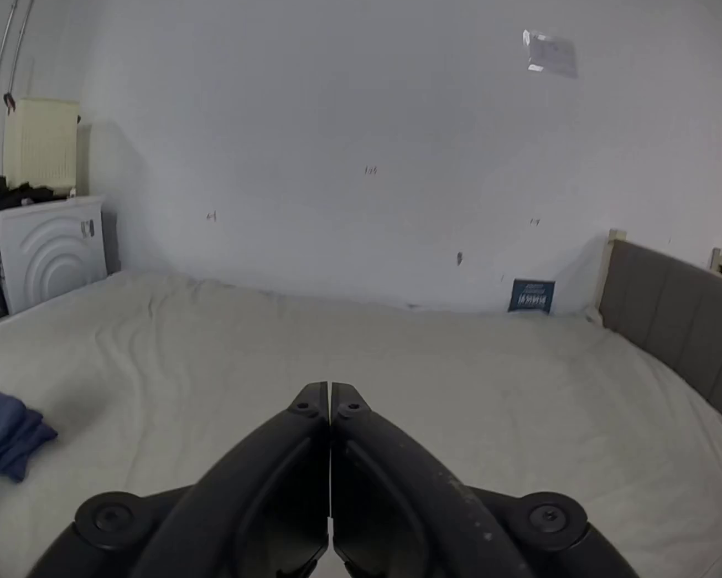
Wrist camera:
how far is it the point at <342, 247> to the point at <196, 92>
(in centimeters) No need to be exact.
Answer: approx. 91 cm
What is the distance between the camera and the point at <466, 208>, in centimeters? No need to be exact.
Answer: approx. 103 cm
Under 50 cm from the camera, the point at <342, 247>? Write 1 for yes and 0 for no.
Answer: 0
